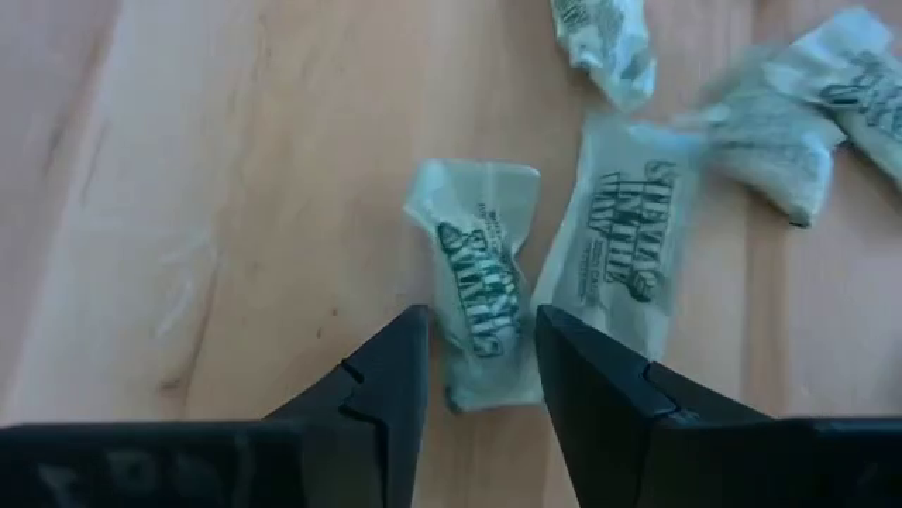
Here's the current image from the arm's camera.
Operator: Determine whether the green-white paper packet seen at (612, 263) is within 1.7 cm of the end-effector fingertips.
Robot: No
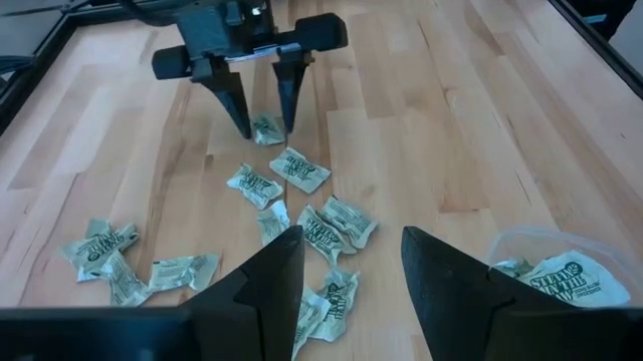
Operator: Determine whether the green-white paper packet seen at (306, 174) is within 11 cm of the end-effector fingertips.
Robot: No
